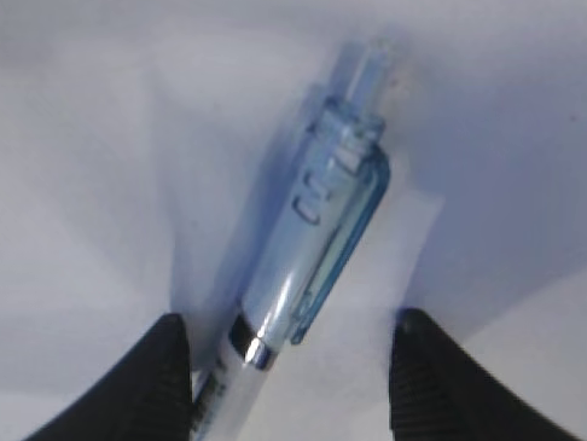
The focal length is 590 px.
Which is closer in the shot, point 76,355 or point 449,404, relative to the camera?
point 449,404

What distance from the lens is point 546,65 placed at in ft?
0.305

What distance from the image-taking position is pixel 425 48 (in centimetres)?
9.3

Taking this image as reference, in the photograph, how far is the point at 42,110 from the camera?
10.4 cm

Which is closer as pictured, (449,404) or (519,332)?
(449,404)

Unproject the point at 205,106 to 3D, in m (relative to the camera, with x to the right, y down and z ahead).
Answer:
(-0.015, -0.019, 0.101)

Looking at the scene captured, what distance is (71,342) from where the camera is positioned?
0.415ft

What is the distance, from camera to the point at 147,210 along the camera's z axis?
0.363 ft

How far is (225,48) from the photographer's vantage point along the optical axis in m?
0.096

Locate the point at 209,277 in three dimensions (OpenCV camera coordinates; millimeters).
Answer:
(-16, 11, 115)

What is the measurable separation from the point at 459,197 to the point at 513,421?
0.128 ft

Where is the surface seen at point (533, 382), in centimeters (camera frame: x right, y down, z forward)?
(4.8, 3.2, 12.0)

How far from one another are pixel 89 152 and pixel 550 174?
0.080 m

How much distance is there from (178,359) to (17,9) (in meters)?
0.065

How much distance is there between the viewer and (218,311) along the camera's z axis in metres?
0.119

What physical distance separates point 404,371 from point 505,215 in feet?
0.109

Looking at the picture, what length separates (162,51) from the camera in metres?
0.097

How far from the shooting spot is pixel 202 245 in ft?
0.369

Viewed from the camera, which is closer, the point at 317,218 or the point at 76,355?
the point at 317,218

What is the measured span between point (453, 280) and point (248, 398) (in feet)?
0.151

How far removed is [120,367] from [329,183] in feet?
0.146
